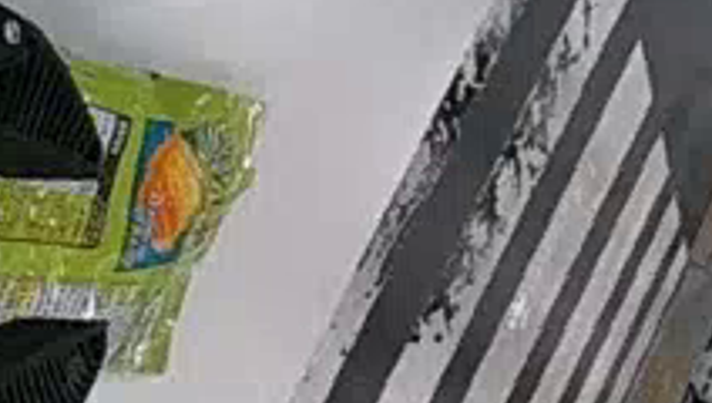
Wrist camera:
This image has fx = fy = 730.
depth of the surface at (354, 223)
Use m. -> Roughly 0.563 m
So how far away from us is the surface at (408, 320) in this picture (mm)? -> Roughly 2360 mm
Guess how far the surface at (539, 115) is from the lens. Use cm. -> Roughly 262.8 cm
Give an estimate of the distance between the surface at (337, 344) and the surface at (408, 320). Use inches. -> Roughly 14.6 in
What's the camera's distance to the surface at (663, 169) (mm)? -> Roughly 4280 mm
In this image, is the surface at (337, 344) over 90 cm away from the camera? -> Yep
